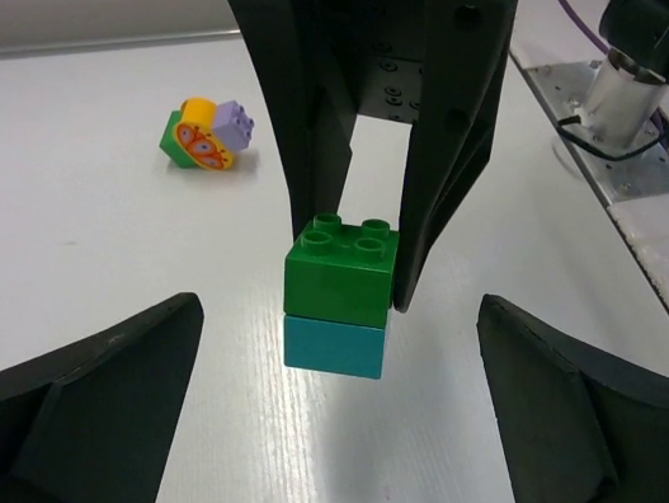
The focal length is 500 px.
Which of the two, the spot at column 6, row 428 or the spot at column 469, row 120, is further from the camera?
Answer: The spot at column 469, row 120.
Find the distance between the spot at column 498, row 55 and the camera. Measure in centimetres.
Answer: About 13.6 centimetres.
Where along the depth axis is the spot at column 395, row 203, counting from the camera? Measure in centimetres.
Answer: About 46.0 centimetres.
